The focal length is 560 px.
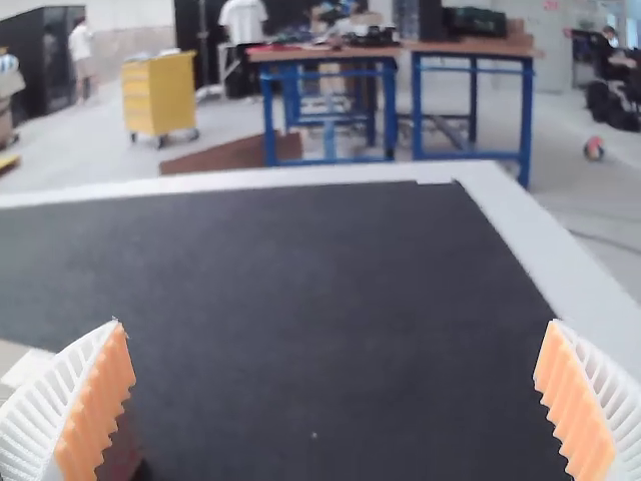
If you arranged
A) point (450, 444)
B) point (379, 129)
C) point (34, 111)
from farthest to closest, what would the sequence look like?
point (34, 111) > point (379, 129) > point (450, 444)

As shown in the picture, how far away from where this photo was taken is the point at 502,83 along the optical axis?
5878 millimetres

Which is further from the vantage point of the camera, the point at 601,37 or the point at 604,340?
the point at 601,37

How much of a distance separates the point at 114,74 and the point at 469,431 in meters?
6.976

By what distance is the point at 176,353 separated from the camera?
49.8cm

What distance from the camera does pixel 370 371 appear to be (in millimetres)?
464

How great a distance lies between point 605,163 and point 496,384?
4.030m

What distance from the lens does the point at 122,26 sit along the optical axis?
6042 mm

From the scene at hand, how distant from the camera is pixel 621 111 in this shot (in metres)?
4.986

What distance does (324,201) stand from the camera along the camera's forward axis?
869 millimetres

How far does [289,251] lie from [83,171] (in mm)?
3774

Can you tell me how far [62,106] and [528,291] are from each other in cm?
706.2

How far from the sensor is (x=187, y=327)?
0.541m

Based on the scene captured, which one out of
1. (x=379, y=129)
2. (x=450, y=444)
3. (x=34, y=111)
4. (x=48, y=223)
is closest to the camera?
(x=450, y=444)

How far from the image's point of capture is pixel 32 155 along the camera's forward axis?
185.73 inches

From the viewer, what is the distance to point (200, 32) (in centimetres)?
584.2

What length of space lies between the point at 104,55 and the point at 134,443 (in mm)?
6930

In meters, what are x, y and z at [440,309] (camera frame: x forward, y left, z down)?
(0.553, -0.114, 0.058)

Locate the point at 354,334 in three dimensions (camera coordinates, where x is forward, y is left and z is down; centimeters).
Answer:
(51.8, -2.4, 7.7)

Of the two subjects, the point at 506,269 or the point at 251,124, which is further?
the point at 251,124

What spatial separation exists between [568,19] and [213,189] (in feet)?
21.274

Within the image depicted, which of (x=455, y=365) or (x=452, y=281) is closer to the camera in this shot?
(x=455, y=365)

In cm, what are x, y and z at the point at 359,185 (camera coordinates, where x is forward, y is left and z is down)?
(94.1, -5.3, -11.4)
